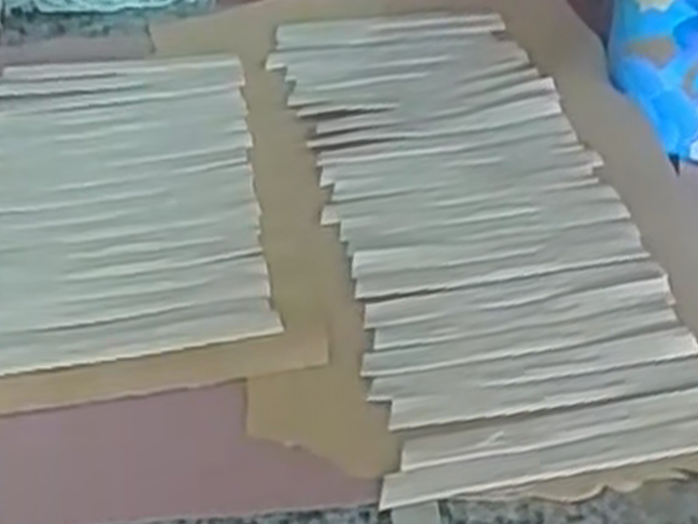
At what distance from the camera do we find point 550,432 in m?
0.418

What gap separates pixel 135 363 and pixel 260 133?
0.156m

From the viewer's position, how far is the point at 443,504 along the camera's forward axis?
39.6 cm

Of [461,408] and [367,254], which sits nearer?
[461,408]

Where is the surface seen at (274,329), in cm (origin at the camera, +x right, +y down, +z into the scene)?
(-2.7, 2.4, 45.9)

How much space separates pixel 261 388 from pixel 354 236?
89mm

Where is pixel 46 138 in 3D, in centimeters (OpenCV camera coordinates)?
(-13.7, -5.6, 57.1)

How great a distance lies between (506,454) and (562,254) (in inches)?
4.17

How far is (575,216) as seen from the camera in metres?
0.507

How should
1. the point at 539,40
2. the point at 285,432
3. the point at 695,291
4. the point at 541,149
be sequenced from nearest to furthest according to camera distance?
the point at 285,432 → the point at 695,291 → the point at 541,149 → the point at 539,40

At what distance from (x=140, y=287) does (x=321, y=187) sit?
3.72 inches

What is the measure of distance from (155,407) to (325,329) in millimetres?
65

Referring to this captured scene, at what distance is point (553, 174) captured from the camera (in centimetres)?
53.0

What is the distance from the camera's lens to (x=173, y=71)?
1.984ft

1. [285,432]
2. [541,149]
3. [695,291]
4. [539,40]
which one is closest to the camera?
[285,432]

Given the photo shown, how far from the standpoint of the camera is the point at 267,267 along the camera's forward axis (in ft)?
1.596

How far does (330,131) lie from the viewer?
56.4 centimetres

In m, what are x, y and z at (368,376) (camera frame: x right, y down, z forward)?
(0.007, 0.040, 0.439)

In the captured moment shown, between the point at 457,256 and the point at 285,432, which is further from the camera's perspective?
the point at 457,256

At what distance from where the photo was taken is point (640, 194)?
527 millimetres

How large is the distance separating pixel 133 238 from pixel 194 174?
0.051 m

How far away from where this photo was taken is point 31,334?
0.459m

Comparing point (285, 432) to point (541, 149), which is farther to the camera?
point (541, 149)
